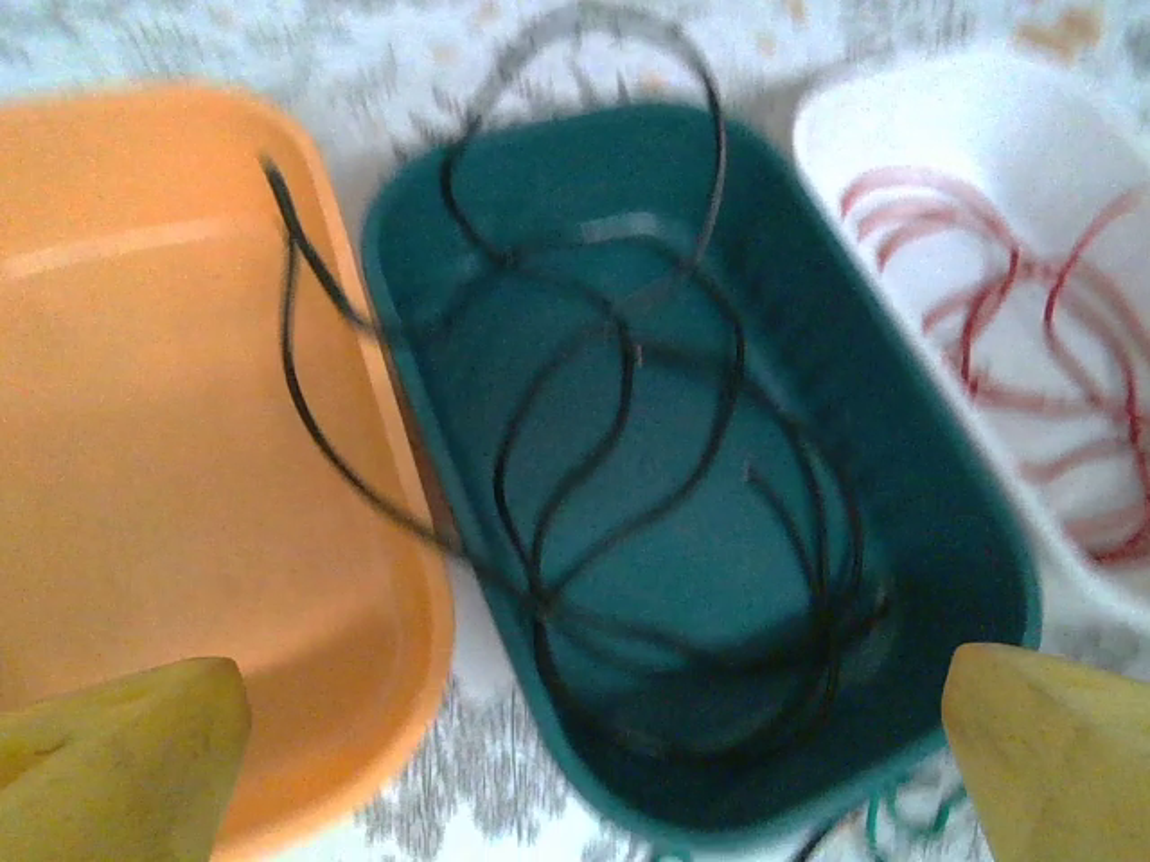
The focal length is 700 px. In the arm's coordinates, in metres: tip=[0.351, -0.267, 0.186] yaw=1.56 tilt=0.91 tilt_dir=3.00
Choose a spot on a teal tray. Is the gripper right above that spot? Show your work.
Teal tray: at (915, 485)
Going straight down, the gripper lands at: (534, 724)
Error right in the image ≈ 0.137 m
Error up in the image ≈ 0.078 m
Image right, in the arm's axes = (cos(yaw), sin(yaw)) = (cos(1.56), sin(1.56)) = (0.011, 1.000)
Image up, in the arm's axes = (-sin(yaw), cos(yaw)) = (-1.000, 0.011)
Move = error right × image right + error up × image up = 0.137 × (0.011, 1.000) + 0.078 × (-1.000, 0.011) = (-0.076, 0.138) m
New position = tip + move = (0.351, -0.267) + (-0.076, 0.138) = (0.275, -0.129) m
Distance to move = √((-0.076)² + 0.138²) = 0.158 m
Lined up (within 0.02 m)? 0.158 ≥ 0.02, so no
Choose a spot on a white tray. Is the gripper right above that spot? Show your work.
White tray: at (899, 126)
Going straight down, the gripper lands at: (534, 724)
Error right in the image ≈ 0.172 m
Error up in the image ≈ 0.263 m
Image right, in the arm's axes = (cos(yaw), sin(yaw)) = (cos(1.56), sin(1.56)) = (0.011, 1.000)
Image up, in the arm's axes = (-sin(yaw), cos(yaw)) = (-1.000, 0.011)
Move = error right × image right + error up × image up = 0.172 × (0.011, 1.000) + 0.263 × (-1.000, 0.011) = (-0.261, 0.175) m
New position = tip + move = (0.351, -0.267) + (-0.261, 0.175) = (0.090, -0.092) m
Distance to move = √((-0.261)² + 0.175²) = 0.314 m
Lined up (within 0.02 m)? 0.314 ≥ 0.02, so no
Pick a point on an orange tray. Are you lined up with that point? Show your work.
Orange tray: at (144, 449)
Going straight down, the gripper lands at: (534, 724)
Error right in the image ≈ -0.139 m
Error up in the image ≈ 0.096 m
Image right, in the arm's axes = (cos(yaw), sin(yaw)) = (cos(1.56), sin(1.56)) = (0.011, 1.000)
Image up, in the arm's axes = (-sin(yaw), cos(yaw)) = (-1.000, 0.011)
Move = error right × image right + error up × image up = -0.139 × (0.011, 1.000) + 0.096 × (-1.000, 0.011) = (-0.098, -0.138) m
New position = tip + move = (0.351, -0.267) + (-0.098, -0.138) = (0.253, -0.405) m
Distance to move = √((-0.098)² + (-0.138)²) = 0.169 m
Lined up (within 0.02 m)? 0.169 ≥ 0.02, so no
